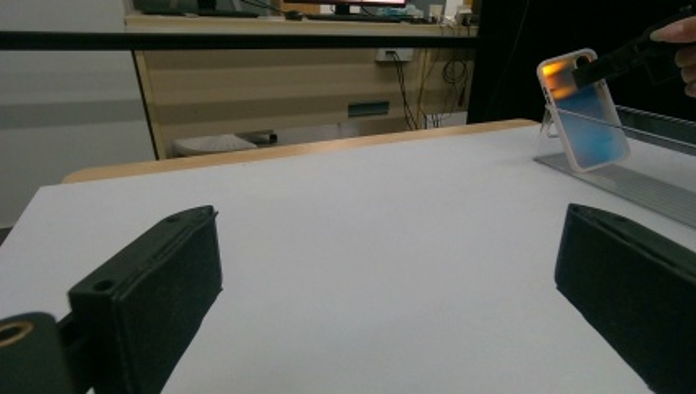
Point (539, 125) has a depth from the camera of 0.623m.
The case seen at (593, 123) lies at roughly 0.421m from the camera.
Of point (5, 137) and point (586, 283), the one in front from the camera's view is point (586, 283).
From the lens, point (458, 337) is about 0.208m away.
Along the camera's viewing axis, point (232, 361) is 0.189m out.
